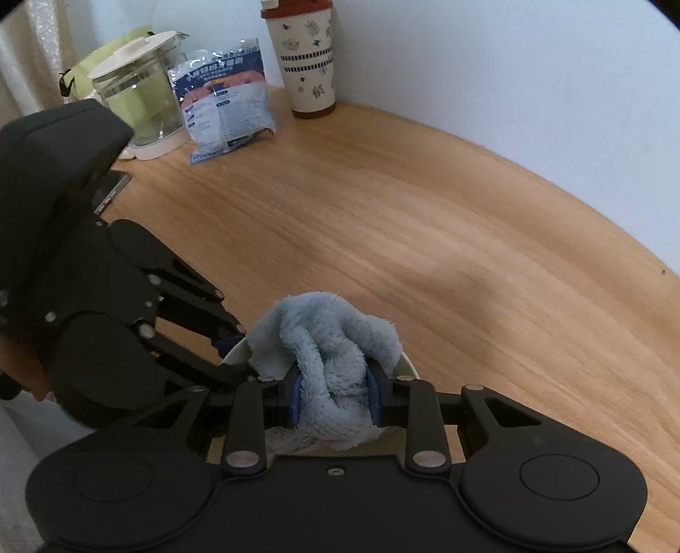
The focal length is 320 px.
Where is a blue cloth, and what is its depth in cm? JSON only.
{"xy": [332, 340], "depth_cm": 13.0}
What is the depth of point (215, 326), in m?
0.171
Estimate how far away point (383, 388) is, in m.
0.105
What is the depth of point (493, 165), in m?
0.306
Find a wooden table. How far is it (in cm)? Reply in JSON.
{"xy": [425, 221], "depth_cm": 27.8}
